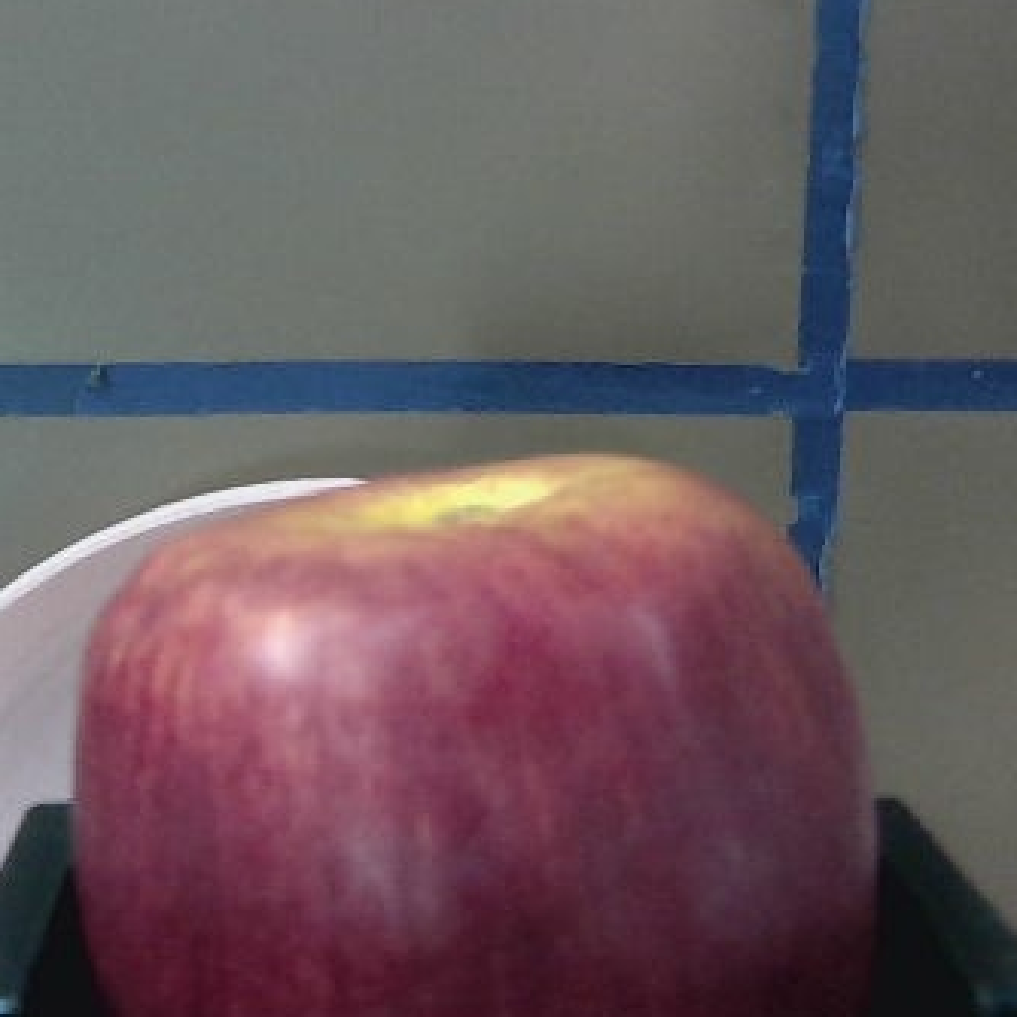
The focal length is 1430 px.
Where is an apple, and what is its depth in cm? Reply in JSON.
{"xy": [479, 823], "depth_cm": 11.2}
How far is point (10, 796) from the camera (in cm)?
26.8
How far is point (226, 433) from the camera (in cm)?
26.9
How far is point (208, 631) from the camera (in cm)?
12.3
